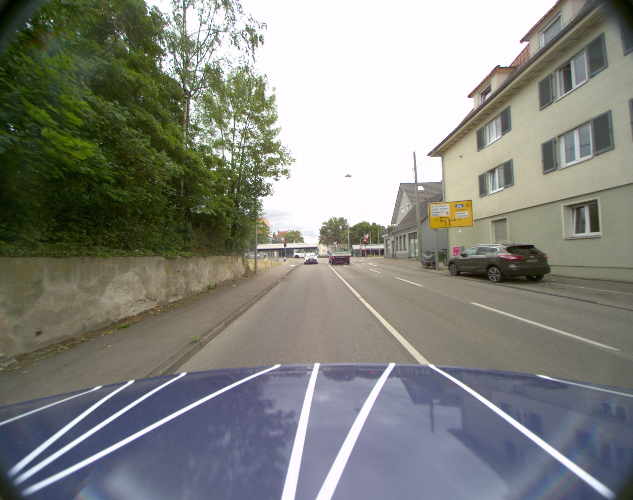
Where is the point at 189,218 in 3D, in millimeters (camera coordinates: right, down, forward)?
(-5094, -1339, 8801)

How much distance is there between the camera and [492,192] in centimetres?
1312

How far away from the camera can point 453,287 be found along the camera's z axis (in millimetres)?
8918

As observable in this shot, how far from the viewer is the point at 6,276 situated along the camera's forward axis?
3.25 m

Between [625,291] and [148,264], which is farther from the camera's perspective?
[625,291]

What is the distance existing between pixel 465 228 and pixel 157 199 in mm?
17584

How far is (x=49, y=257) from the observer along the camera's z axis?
3.82 metres

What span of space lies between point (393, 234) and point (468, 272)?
19.7 m

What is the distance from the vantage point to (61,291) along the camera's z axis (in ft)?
12.9

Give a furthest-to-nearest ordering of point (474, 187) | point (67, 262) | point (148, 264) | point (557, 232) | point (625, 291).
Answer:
point (474, 187), point (557, 232), point (625, 291), point (148, 264), point (67, 262)

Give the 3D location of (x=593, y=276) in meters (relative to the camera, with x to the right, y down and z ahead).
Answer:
(10.50, 0.91, 8.45)

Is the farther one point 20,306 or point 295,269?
point 295,269

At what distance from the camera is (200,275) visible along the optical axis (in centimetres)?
857

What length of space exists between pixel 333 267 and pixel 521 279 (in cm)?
1292

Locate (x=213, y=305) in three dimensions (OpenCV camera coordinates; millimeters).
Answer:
(-3365, 1688, 7153)

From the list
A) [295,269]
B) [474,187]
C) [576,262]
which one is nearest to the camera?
[576,262]

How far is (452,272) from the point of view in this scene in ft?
39.2

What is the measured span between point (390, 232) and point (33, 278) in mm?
31338

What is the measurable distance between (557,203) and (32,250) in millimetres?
16189

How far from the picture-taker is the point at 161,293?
6453mm

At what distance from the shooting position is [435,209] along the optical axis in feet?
47.3

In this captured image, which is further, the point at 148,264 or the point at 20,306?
the point at 148,264

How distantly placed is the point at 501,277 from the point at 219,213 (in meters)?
11.7
